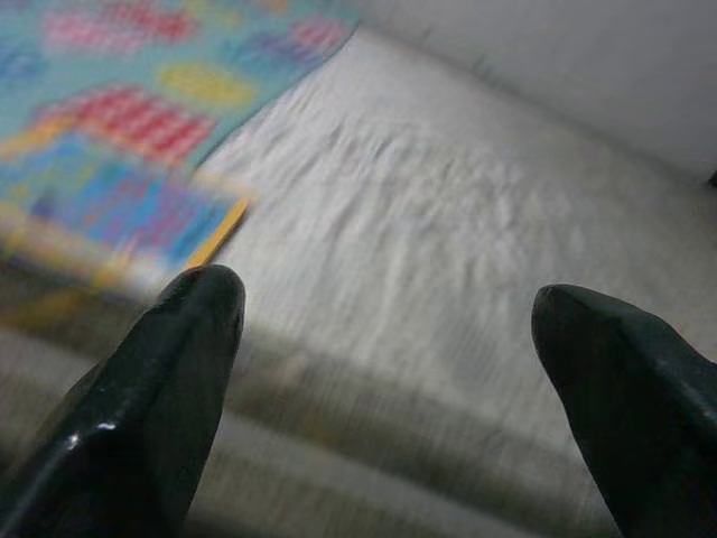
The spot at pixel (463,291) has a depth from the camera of 45.7 cm.
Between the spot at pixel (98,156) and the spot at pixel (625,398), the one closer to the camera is the spot at pixel (625,398).
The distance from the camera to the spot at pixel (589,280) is 60.4 cm.
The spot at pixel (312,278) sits 38.1 cm from the camera.
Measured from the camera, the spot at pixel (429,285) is 44.3 cm away.
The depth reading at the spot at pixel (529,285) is 52.7 cm.
